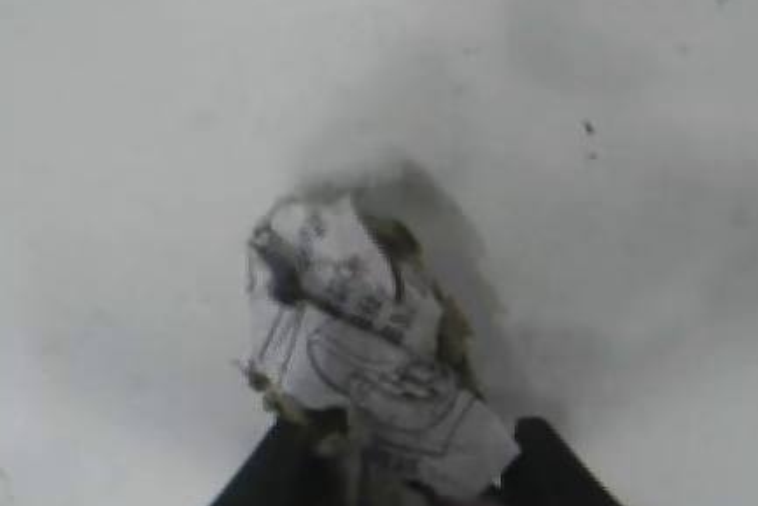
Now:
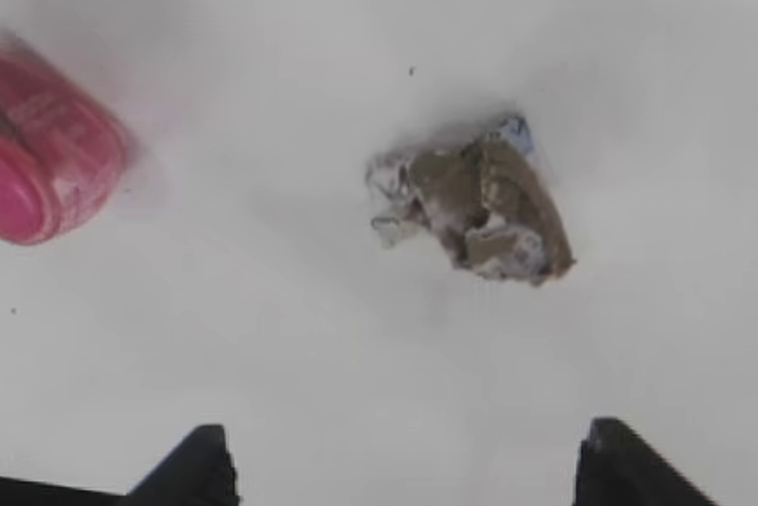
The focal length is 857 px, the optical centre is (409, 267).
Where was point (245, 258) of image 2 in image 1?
out of view
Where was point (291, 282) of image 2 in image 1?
out of view
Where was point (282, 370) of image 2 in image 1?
out of view
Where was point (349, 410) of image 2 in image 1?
out of view
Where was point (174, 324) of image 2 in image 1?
out of view
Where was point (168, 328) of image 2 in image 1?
out of view
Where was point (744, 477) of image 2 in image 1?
out of view
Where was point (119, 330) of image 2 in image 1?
out of view
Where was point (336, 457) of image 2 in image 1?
out of view
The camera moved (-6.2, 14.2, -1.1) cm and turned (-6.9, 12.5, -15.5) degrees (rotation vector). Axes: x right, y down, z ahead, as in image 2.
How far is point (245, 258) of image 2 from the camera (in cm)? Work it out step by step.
Same point in image 1: out of view, so can't triangulate
Depth ≈ 21.3 cm
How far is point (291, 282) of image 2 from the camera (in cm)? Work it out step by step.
Same point in image 1: out of view, so can't triangulate
Depth ≈ 21.6 cm
